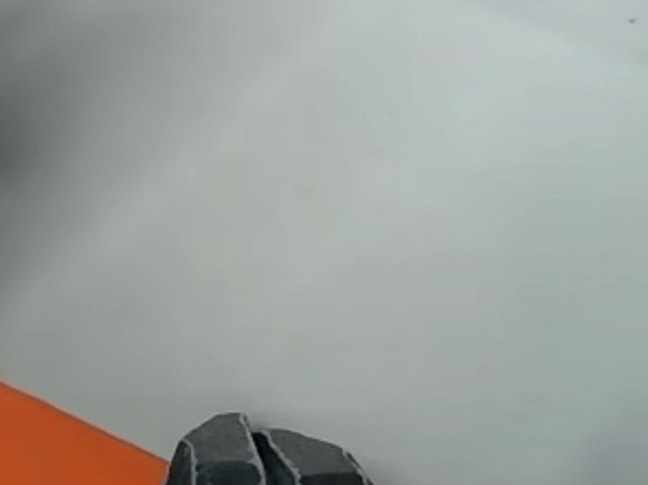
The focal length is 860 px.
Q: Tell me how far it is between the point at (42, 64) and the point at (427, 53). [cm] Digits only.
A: 6.7
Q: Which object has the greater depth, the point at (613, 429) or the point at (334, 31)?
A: point at (334, 31)
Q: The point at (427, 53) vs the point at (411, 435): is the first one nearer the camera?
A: No.
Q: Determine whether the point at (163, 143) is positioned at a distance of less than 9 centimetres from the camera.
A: No.
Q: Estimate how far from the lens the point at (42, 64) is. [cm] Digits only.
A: 15.1
